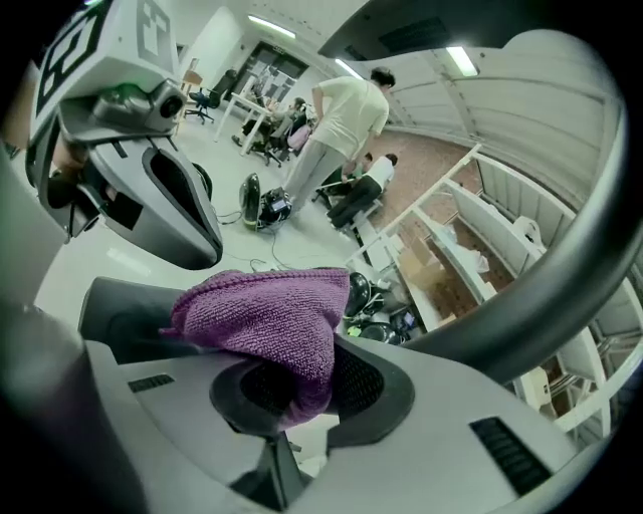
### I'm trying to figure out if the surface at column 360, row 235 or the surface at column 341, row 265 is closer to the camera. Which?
surface at column 341, row 265

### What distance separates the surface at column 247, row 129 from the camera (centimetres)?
201

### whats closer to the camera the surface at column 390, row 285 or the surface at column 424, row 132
surface at column 390, row 285

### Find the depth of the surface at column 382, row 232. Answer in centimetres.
159

